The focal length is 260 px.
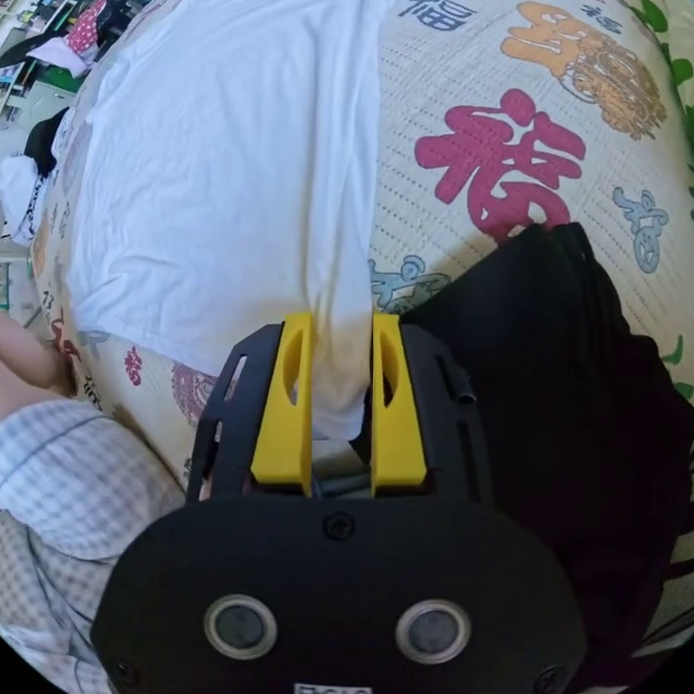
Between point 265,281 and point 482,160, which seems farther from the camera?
point 265,281

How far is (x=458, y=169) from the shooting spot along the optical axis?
0.466ft

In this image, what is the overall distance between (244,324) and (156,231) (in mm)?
147

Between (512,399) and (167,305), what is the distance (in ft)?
0.978

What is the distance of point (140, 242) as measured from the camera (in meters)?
0.218

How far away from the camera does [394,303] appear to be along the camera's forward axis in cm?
17.1

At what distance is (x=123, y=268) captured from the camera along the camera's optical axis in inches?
9.02

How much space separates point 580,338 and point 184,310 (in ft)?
1.015

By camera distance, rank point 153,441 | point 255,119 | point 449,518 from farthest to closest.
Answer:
point 153,441 → point 255,119 → point 449,518

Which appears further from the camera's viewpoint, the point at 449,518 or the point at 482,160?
the point at 482,160

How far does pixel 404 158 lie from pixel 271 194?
0.334 ft

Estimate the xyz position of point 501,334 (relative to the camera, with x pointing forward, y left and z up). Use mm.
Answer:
(146, -95, 6)

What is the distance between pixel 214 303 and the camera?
20.5 cm

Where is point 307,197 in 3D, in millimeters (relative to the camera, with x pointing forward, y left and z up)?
(164, 28, 103)

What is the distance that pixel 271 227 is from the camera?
0.180 metres

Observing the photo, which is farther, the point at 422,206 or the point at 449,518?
the point at 422,206

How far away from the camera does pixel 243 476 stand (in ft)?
0.200

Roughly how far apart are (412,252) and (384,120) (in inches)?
4.05

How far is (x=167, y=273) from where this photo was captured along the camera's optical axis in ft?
0.700

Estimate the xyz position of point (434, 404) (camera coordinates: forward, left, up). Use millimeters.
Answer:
(78, -27, -18)

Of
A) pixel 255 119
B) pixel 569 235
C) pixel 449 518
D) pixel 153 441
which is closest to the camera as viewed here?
pixel 449 518

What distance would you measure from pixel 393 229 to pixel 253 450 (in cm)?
15.2

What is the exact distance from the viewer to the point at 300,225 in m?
0.172
